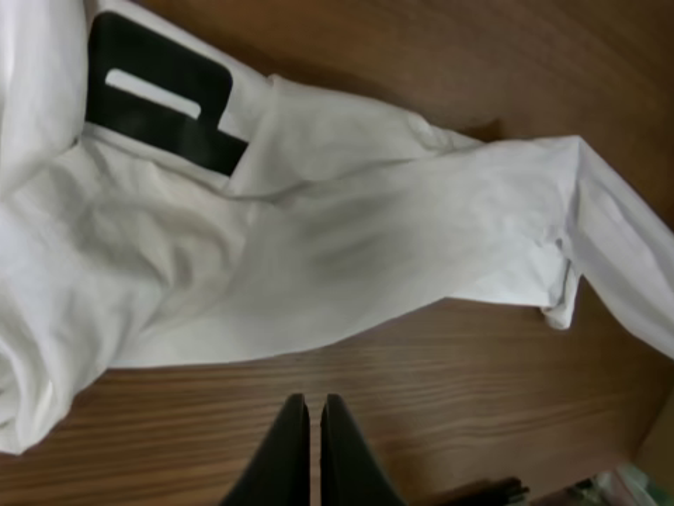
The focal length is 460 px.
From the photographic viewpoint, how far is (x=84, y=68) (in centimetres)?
17.4

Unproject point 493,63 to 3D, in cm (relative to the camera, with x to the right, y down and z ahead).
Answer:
(11.0, -13.3, 32.3)

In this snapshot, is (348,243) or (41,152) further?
(348,243)

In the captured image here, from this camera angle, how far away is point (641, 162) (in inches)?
18.63

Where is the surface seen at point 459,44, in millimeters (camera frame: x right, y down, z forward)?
(81, -137, 302)

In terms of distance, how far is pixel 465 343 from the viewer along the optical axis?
43.0cm

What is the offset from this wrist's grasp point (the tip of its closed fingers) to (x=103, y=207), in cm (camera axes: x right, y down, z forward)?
(-9.8, -5.4, 10.0)

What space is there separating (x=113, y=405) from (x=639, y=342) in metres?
0.674

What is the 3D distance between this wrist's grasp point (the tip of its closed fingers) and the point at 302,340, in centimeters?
22.0

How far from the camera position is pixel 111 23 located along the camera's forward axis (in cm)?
18.0

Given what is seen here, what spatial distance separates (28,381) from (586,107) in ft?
1.438

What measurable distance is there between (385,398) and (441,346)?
0.068m

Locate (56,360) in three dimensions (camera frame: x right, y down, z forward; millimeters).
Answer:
(-113, 43, 178)

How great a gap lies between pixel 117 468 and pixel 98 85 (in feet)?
0.766

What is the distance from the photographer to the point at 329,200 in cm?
26.8

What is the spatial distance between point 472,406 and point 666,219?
1.070 ft

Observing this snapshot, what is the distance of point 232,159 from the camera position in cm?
23.3

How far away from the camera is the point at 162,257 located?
21.0 centimetres

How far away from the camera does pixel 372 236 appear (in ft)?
0.964

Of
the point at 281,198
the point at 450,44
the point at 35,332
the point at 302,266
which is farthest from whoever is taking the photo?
the point at 450,44

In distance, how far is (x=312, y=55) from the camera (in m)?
0.253

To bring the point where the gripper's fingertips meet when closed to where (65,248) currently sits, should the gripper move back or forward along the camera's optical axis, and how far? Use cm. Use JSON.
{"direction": "forward", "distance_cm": 7.3}

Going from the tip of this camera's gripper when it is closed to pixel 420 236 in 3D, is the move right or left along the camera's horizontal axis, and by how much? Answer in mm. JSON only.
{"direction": "right", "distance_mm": 61}

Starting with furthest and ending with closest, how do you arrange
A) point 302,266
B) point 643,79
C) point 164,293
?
point 643,79, point 302,266, point 164,293

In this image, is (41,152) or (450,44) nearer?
(41,152)

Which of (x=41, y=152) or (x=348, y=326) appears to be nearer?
(x=41, y=152)

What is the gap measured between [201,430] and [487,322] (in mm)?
274
